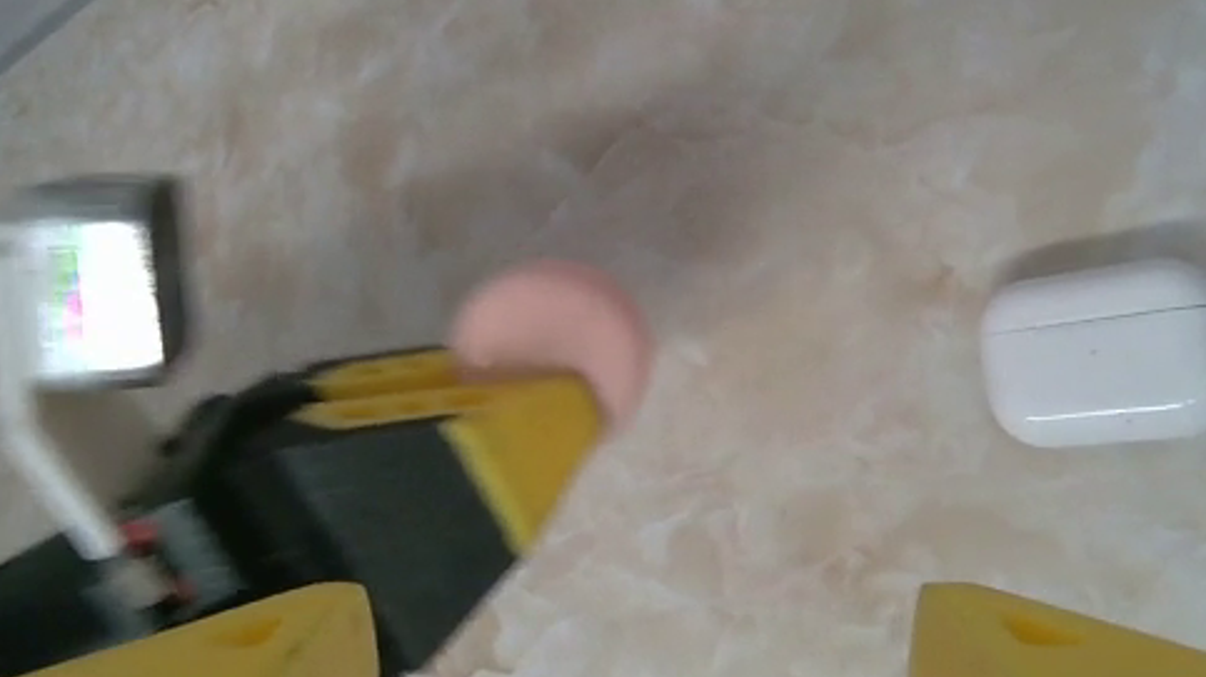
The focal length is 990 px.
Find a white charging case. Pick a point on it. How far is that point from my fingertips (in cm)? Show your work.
Where the fingertips would meet: at (643, 631), depth ~ 9.3 cm
White charging case: at (1117, 350), depth ~ 24.3 cm
Ahead = object depth - fingertip depth = 24.3 - 9.3 = 15.0 cm
Right of the fingertips ~ 11.9 cm
Down from the fingertips ~ -1.3 cm
Total distance = sqrt(ahead**2 + right**2 + down**2) = sqrt(15.0**2 + 11.9**2 + (-1.3)**2) = 19.2 cm
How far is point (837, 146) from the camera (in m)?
0.319
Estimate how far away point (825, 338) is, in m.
0.309
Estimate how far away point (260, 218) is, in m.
0.490
